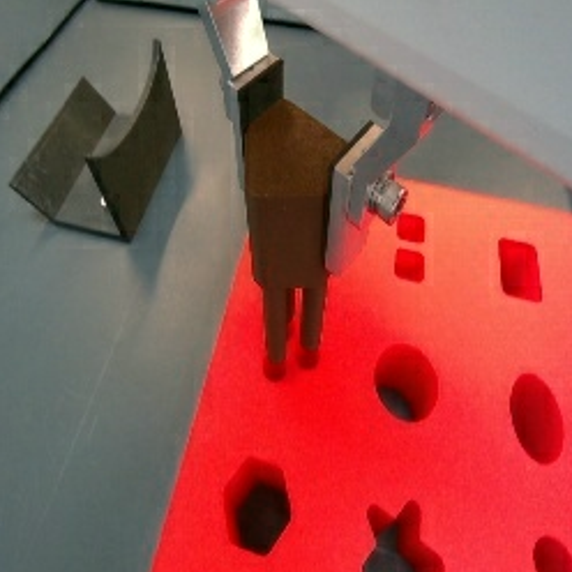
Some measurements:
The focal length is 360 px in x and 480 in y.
<question>Which sits closer to the camera, the spot at pixel <190, 125> or the spot at pixel <49, 287>, in this frame? Answer in a sentence.</question>
<answer>When the spot at pixel <190, 125> and the spot at pixel <49, 287> are compared by distance to the camera, the closer is the spot at pixel <49, 287>.</answer>
<question>Length of the straight line joining the spot at pixel <181, 545> and the spot at pixel <231, 268>? Answer in a sentence.</question>
<answer>The spot at pixel <181, 545> and the spot at pixel <231, 268> are 0.166 meters apart.</answer>
<question>Compute the depth of the spot at pixel <181, 545> in camera coordinates. Answer in a sentence.</question>
<answer>In camera coordinates, the spot at pixel <181, 545> has a depth of 0.171 meters.</answer>
<question>Distance of the spot at pixel <231, 268> from camera < 0.7 meters?</question>
<answer>yes</answer>
<question>Compare the depth of the spot at pixel <531, 483> and the spot at pixel <51, 153>. Which is farther? Answer in a sentence.</question>
<answer>Of the spot at pixel <531, 483> and the spot at pixel <51, 153>, the one sitting further away is the spot at pixel <51, 153>.</answer>
<question>Camera distance of the spot at pixel <268, 181>? Answer in a sentence.</question>
<answer>In camera coordinates, the spot at pixel <268, 181> has a depth of 0.124 meters.</answer>
<question>Length of the straight line joining the spot at pixel <531, 483> and the spot at pixel <49, 287>? Answer in a sentence.</question>
<answer>The distance of the spot at pixel <531, 483> from the spot at pixel <49, 287> is about 0.351 meters.</answer>
